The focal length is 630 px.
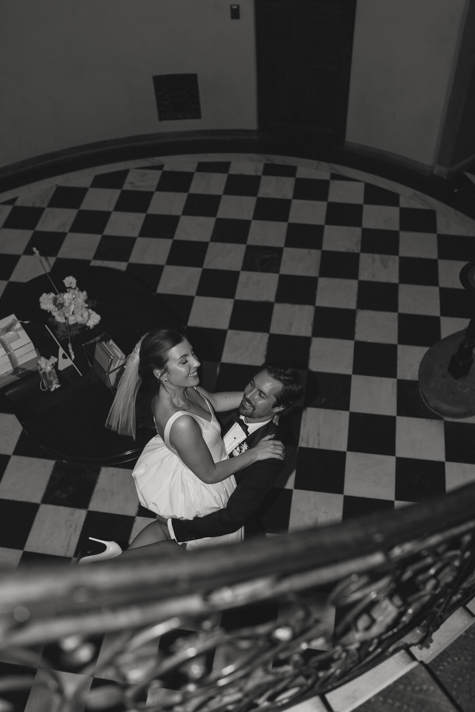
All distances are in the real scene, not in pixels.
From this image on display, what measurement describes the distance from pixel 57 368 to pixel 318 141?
14.9ft

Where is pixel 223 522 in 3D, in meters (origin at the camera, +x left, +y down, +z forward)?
(0.08, 0.91, 3.42)

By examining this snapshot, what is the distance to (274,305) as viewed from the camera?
18.6ft

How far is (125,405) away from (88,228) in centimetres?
333

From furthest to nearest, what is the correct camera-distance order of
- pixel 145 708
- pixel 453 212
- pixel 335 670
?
1. pixel 453 212
2. pixel 335 670
3. pixel 145 708

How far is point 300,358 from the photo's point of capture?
17.3ft

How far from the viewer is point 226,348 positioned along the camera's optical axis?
535 cm

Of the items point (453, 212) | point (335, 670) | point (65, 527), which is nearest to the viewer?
point (335, 670)

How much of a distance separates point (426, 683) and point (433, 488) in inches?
99.9

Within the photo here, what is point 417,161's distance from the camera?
6.91 metres

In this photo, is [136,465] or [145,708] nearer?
[145,708]

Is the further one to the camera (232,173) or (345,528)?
(232,173)

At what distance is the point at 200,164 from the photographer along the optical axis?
711 cm

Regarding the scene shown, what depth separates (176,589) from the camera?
3.51ft

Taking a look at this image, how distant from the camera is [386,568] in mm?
1334

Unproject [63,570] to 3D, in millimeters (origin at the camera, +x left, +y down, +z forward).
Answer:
(287, 355, 1036)

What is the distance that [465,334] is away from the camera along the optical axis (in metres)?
4.70

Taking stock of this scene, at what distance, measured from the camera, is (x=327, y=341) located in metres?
5.38

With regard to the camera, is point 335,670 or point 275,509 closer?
point 335,670

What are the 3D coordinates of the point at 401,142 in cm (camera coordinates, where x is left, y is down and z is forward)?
(-180, -234, 688)

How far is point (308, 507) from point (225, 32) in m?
5.08

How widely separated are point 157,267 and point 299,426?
2.24 meters

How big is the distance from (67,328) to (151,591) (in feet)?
11.3
